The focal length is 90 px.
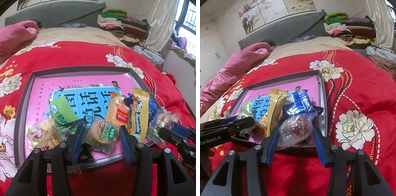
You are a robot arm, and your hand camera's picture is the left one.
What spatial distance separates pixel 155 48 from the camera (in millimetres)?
1142

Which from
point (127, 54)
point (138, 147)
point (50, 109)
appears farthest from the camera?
point (127, 54)

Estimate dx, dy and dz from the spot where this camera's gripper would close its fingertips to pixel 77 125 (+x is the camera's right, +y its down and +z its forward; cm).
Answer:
(-3.7, -0.1, 0.4)

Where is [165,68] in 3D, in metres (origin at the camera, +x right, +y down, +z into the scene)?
(1.217, -0.561, 1.307)

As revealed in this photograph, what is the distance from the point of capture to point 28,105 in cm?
16.3

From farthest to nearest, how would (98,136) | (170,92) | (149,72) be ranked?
1. (149,72)
2. (170,92)
3. (98,136)

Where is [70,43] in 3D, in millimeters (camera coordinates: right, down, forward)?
(-158, -306, 445)

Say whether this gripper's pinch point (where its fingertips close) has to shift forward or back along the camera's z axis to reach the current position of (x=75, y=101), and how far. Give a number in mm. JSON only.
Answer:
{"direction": "forward", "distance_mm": 68}

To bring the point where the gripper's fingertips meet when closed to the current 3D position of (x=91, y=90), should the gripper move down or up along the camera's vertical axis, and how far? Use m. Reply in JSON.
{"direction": "up", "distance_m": 0.060}

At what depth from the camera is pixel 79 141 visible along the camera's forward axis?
88mm

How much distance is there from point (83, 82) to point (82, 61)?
126 mm

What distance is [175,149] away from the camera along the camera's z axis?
135 millimetres

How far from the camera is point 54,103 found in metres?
0.149

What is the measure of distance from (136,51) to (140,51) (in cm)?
5.3

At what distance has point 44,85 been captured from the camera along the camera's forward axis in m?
0.208

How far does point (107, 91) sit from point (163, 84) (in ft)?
0.800

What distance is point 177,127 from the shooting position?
123mm

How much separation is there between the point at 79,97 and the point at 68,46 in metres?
0.352

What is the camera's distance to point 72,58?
330 mm

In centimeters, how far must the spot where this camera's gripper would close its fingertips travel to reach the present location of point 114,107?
4.4

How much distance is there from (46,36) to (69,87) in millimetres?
802

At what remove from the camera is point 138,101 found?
0.136 meters

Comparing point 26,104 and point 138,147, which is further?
point 26,104

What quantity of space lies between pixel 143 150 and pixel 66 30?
4.235ft

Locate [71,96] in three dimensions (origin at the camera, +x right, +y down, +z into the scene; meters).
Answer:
(-0.060, -0.004, 0.203)

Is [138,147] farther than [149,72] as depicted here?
No

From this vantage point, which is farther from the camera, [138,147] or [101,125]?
[101,125]
